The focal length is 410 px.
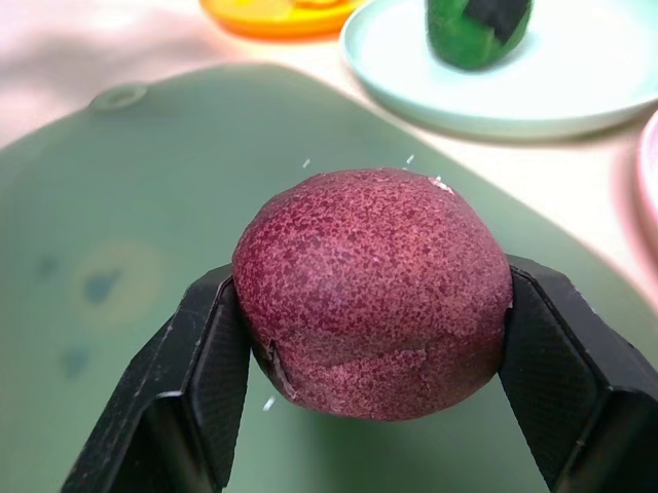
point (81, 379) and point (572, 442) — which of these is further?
point (81, 379)

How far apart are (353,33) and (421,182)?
0.220 metres

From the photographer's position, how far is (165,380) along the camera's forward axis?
6.1 cm

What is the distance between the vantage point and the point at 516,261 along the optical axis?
0.285 ft

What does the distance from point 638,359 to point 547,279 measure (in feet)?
0.066

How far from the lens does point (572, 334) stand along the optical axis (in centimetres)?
6.4

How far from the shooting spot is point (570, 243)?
0.489 ft

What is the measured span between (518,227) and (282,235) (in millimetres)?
117

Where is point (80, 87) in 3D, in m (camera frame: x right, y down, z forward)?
(-0.174, -0.114, 0.289)

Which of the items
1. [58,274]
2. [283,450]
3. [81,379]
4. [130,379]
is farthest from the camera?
[58,274]

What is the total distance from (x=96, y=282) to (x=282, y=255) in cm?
12.2

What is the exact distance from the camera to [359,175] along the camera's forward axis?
8.5cm

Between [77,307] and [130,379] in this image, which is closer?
[130,379]

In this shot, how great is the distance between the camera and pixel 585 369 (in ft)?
0.197

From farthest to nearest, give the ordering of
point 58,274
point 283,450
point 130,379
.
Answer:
1. point 58,274
2. point 283,450
3. point 130,379

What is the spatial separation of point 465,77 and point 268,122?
0.118 m

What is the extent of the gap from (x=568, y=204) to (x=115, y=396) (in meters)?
0.173

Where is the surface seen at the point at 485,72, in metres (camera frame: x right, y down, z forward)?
(0.095, -0.102, 0.237)

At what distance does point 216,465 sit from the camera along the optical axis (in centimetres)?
6.6

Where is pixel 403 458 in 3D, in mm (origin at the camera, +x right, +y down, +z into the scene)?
(17, 45, 86)

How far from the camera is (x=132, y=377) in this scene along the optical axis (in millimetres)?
62

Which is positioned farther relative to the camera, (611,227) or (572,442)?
(611,227)

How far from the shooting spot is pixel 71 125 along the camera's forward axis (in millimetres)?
248
